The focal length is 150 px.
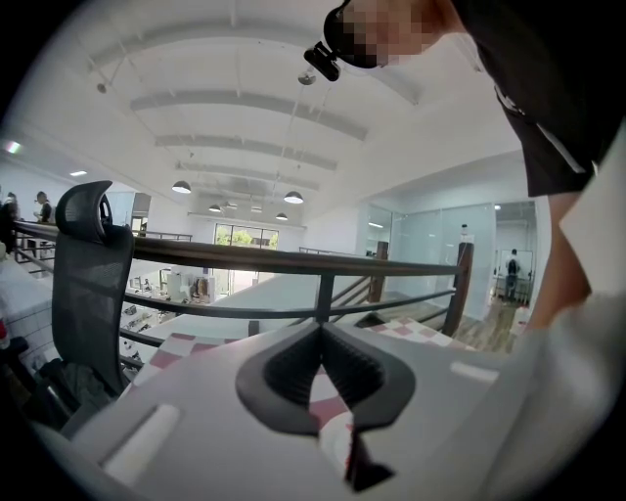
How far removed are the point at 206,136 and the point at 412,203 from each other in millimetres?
5579

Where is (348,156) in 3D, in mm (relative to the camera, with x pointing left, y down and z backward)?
(-901, -2530, -3528)

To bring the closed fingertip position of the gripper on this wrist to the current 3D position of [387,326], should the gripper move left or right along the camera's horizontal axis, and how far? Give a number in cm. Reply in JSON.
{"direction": "right", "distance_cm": 30.8}

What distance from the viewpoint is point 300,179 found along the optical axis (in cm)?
482.6

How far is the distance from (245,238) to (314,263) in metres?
5.49

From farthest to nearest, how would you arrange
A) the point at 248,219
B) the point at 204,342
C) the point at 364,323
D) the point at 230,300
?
the point at 248,219 > the point at 364,323 > the point at 230,300 > the point at 204,342

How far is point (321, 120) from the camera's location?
2.39 m

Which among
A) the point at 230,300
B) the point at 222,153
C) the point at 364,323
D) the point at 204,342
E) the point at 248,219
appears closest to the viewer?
the point at 204,342

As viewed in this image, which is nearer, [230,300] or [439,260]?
[230,300]

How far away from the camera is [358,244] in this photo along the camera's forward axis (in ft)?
11.29

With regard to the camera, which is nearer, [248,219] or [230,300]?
[230,300]

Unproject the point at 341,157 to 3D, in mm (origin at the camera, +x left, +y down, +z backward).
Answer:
(-735, -2567, -3644)

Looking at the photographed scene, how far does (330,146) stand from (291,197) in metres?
1.62

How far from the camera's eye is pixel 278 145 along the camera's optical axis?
334.9 cm

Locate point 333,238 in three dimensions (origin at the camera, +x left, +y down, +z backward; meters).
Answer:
(-0.525, -0.346, -4.286)

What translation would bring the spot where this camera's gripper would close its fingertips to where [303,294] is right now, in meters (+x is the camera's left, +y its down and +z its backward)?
(0.161, 0.537, -1.815)

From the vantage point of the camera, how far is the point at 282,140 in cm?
315.2

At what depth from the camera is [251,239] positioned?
5378 millimetres

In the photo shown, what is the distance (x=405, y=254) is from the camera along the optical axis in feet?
12.43

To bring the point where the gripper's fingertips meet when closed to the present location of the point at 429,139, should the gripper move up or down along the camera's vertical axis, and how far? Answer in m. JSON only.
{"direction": "up", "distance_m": 1.626}

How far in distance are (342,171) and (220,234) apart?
15.744 feet

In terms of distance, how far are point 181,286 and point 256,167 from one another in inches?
210.13

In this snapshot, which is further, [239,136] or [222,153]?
[222,153]

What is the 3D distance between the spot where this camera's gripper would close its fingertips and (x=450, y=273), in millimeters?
1234

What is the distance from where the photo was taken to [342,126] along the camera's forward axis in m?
2.54

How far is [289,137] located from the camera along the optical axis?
2988 mm

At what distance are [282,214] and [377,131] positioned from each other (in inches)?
164.79
